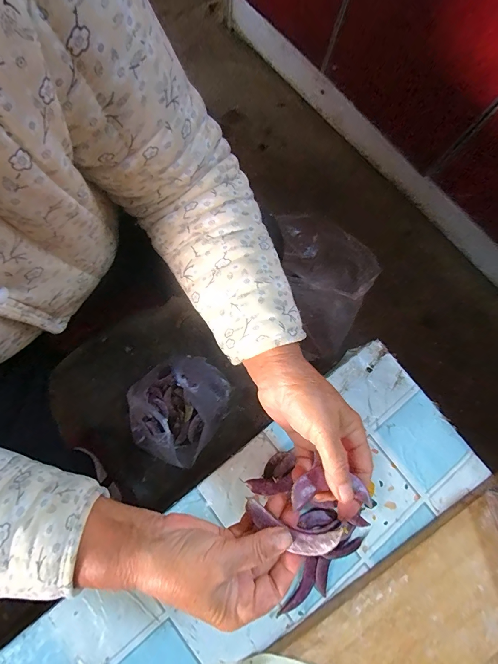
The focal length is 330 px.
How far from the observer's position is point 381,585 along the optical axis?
35.4 centimetres

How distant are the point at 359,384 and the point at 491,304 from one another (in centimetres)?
75.0

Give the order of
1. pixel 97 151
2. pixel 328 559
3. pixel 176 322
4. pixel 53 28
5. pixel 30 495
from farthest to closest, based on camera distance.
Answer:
pixel 176 322
pixel 328 559
pixel 30 495
pixel 97 151
pixel 53 28

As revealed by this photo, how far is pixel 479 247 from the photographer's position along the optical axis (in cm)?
86.2

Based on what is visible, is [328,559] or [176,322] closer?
[328,559]

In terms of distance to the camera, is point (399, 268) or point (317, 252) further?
point (399, 268)

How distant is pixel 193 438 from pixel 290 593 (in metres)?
0.445

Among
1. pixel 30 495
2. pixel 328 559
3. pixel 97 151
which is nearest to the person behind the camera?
pixel 97 151

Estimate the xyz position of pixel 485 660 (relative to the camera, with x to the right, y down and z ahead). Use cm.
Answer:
(24.8, 34.5, 34.5)

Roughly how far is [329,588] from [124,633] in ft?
0.740

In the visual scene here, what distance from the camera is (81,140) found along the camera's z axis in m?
0.220

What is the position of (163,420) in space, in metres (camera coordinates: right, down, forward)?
(-0.161, 0.166, 0.621)

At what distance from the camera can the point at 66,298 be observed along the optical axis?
313 mm

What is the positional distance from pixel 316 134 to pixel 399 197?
0.330 metres

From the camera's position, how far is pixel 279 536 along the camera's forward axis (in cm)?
27.6

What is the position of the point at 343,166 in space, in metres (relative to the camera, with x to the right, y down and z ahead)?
(0.297, -0.518, 1.032)

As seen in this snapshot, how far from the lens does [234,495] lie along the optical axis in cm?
37.9

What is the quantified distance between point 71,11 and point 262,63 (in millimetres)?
1128

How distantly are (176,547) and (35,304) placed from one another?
9.15 inches

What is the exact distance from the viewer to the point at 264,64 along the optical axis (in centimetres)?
103.4

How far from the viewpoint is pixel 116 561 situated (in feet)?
0.815

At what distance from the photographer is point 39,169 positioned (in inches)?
7.54

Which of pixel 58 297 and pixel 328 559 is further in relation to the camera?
pixel 328 559
